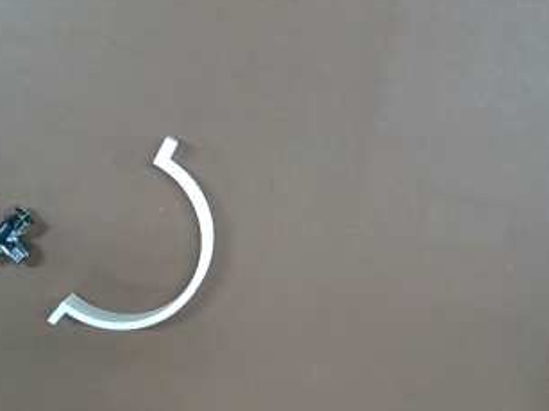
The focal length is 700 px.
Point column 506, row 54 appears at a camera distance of 0.587 meters.
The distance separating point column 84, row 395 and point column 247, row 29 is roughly 0.363 meters.
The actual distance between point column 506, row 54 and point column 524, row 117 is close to 0.055 meters.
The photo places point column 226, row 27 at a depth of 0.595 meters.
